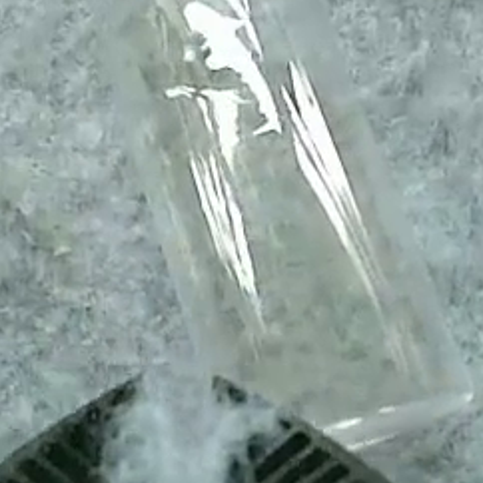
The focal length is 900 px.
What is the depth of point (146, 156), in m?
0.187
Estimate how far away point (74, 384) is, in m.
0.176
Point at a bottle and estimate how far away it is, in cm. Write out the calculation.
Position in the image: (312, 308)
Edge pixels: (152, 207), (365, 123)
Span in pixels = √((365 - 152)² + (207 - 123)²) = 229 px
Actual span ≈ 4.7 cm
Depth = focal length · actual span / span in pixels = 900 · 4.7 / 229 = 18.5 cm
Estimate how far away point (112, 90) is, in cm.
19.2
